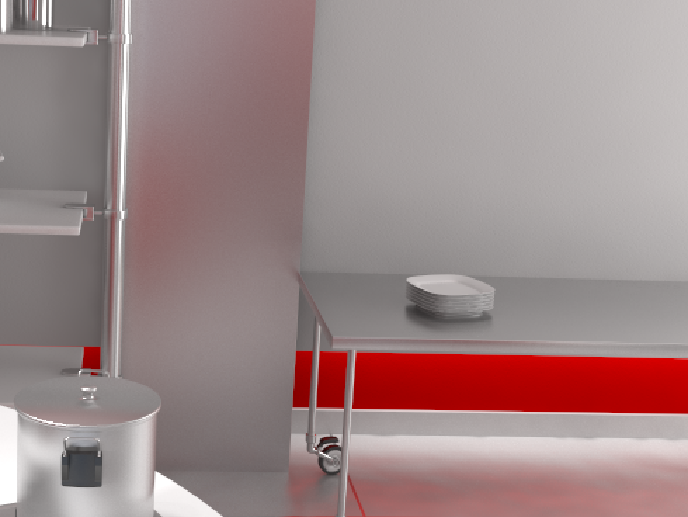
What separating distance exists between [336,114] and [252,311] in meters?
0.68

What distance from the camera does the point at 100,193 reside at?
12.8ft

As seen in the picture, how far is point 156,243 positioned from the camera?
3.90m

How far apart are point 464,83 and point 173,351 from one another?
127 cm

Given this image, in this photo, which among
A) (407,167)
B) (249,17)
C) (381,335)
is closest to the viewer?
(381,335)

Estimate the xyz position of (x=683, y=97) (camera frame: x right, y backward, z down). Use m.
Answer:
(1.10, -4.14, -0.52)

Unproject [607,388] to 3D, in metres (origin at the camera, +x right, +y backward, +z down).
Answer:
(0.96, -4.68, 0.47)

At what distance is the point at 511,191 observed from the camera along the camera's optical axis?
412cm

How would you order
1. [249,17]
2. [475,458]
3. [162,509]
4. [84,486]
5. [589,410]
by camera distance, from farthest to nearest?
[589,410] > [475,458] > [249,17] > [162,509] > [84,486]

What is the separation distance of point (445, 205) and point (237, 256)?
2.31 feet

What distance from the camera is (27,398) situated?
1.57m

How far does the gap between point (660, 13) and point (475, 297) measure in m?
1.18

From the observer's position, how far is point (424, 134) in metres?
4.03

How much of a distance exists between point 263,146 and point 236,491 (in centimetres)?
110

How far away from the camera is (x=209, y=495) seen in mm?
3927

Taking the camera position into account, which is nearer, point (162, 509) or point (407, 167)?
point (162, 509)

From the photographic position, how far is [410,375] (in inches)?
179

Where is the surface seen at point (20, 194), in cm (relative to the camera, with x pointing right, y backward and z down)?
(-99, -373, -19)

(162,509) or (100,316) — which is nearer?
(162,509)

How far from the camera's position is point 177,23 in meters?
3.75

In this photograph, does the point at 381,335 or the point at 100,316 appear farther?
the point at 100,316

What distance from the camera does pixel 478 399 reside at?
4.61 meters

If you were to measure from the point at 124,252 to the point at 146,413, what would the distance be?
6.99 ft
